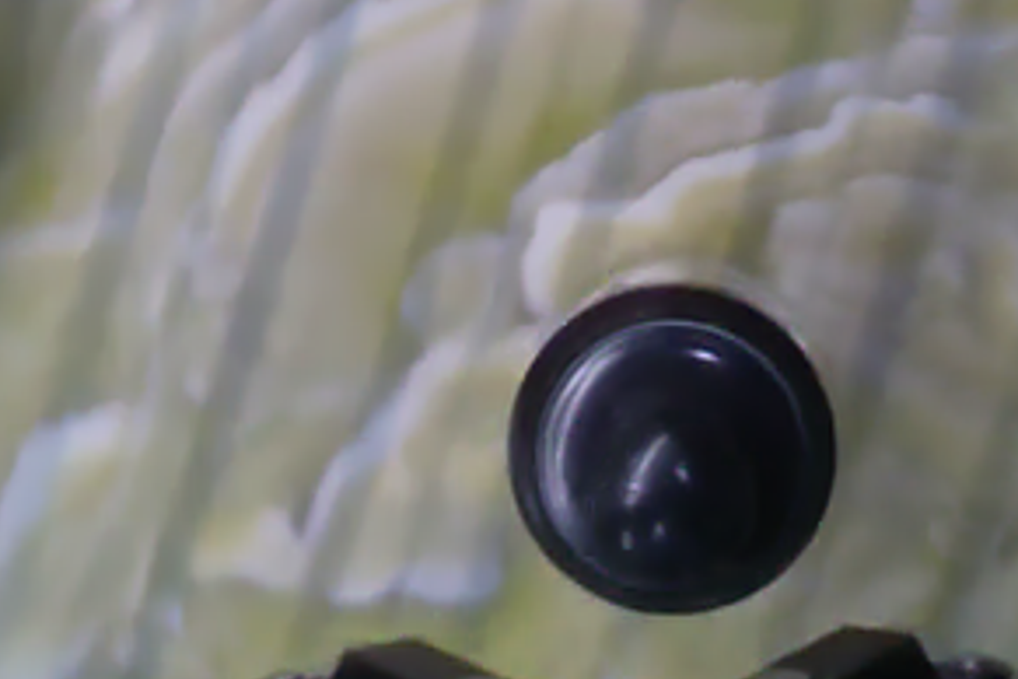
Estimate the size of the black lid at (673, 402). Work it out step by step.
True size ≈ 6.2 cm
Endpoints: (673, 288), (673, 610)
Size in pixels = 610 - 288 = 322 px
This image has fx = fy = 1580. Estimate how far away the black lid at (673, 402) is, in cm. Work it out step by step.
Depth = focal length × true size / size in pixels = 1580 × 6.2 / 322 = 30.4 cm
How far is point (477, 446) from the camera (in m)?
0.42
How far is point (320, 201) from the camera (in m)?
0.42
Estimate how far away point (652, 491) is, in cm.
28.5
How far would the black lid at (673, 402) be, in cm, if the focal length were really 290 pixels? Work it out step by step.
Depth = focal length × true size / size in pixels = 290 × 6.2 / 322 = 5.6 cm
